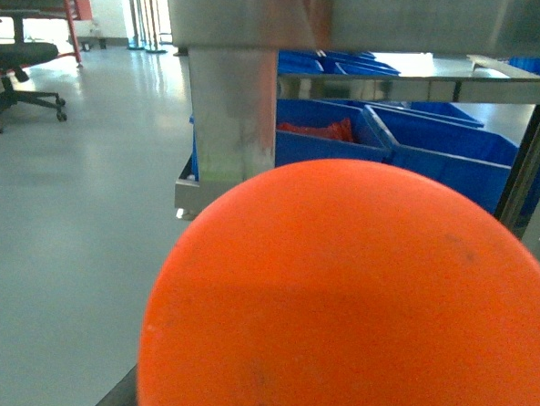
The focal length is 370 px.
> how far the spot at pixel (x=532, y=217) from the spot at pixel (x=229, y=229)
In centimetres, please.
about 91.4 cm
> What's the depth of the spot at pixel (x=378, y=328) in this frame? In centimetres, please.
about 6.0 cm
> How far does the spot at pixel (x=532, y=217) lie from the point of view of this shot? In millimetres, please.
about 784 mm
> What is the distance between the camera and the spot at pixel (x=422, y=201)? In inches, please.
about 2.9 in
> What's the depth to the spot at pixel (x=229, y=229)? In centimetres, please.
about 7.2 cm
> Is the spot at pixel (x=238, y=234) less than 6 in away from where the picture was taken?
yes
